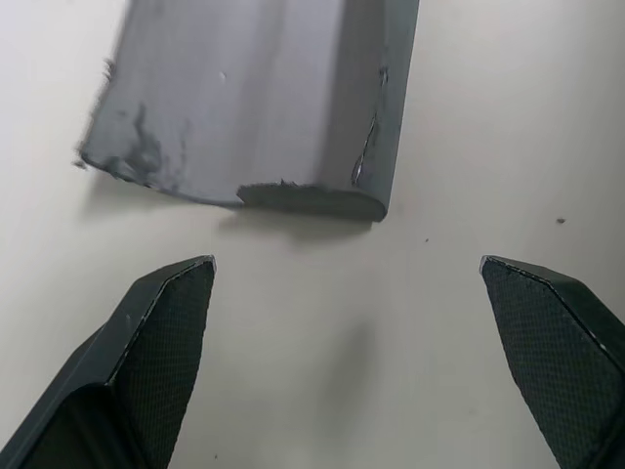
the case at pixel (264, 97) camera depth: 17.7 cm.
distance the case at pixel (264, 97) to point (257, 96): 0.3 cm.
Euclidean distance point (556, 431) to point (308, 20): 18.4 cm.
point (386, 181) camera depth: 13.4 cm.
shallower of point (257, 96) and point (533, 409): Point (533, 409).
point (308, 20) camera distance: 18.2 cm.
